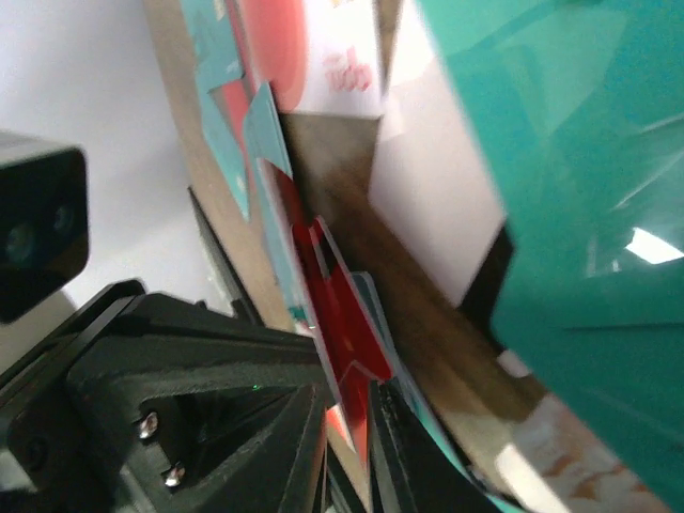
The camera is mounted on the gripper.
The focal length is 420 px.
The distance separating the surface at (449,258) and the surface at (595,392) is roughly 3 cm.
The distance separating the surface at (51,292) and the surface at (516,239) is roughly 13 cm.
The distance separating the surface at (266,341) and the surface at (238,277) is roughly 27 cm.
